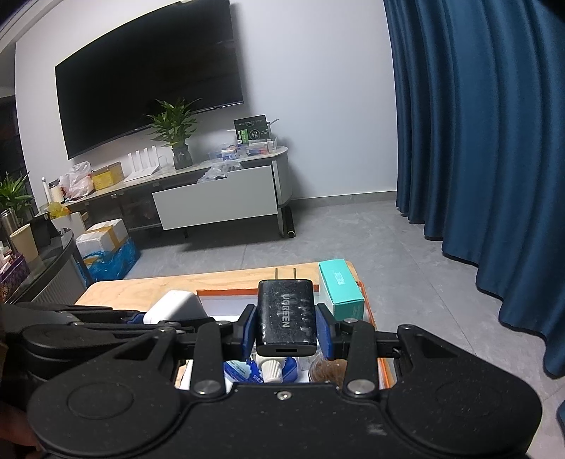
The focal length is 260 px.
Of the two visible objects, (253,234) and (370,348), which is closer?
(370,348)

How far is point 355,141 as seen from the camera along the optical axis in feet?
4.779

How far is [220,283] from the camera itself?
0.420 meters

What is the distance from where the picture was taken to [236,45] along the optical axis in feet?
3.790

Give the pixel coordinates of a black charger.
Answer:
(285, 313)

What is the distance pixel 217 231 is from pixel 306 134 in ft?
2.583

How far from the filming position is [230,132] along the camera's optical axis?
1427 mm

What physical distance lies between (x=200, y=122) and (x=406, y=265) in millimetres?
1368

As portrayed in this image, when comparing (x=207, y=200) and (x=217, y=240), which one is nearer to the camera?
(x=207, y=200)

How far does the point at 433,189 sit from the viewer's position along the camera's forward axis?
3.489 ft

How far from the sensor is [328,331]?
0.341ft

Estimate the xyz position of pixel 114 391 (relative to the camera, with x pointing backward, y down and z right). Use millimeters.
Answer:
(-46, 34, -41)

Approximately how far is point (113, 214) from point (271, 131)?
1.047 metres

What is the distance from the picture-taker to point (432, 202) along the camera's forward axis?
42.96 inches

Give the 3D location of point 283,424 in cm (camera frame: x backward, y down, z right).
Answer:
(-4.5, 3.6, -0.1)

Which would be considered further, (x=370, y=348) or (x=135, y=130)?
(x=135, y=130)

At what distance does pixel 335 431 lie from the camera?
4.3cm
